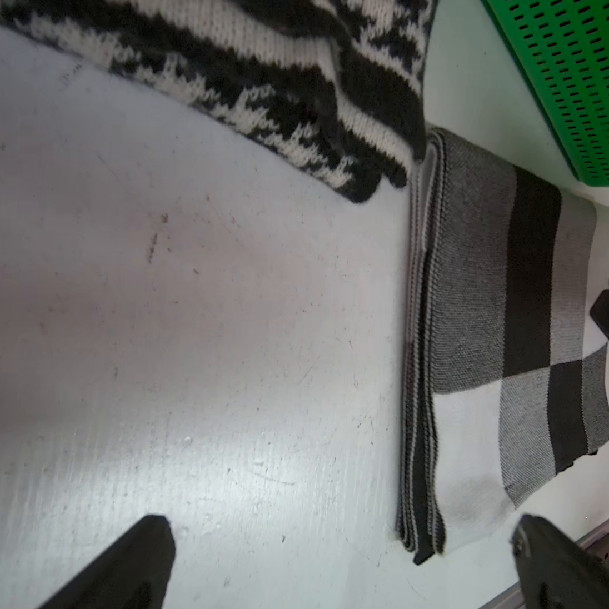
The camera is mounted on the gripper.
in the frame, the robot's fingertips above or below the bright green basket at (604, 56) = below
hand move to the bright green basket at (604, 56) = 17 centimeters to the right, 13 centimeters up, 22 centimeters forward
